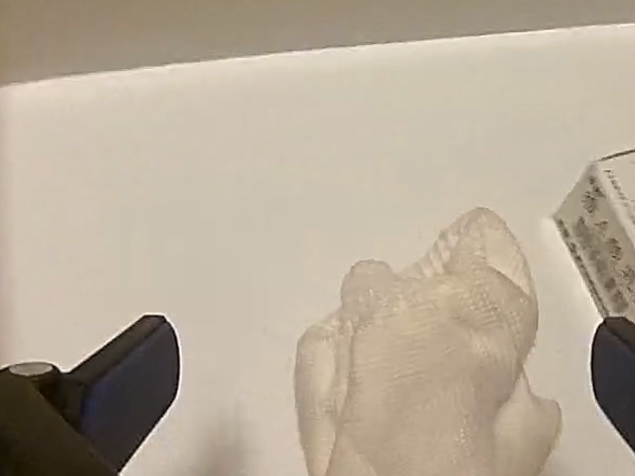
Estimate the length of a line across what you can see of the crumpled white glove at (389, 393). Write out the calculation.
Real size ≈ 6.7 cm
Edge pixels: (297, 413), (527, 364)
Apparent size = √((527 - 297)² + (413 - 364)²) = 235 px
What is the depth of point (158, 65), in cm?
30.1
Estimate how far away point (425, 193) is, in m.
0.298
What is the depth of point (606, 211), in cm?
26.7
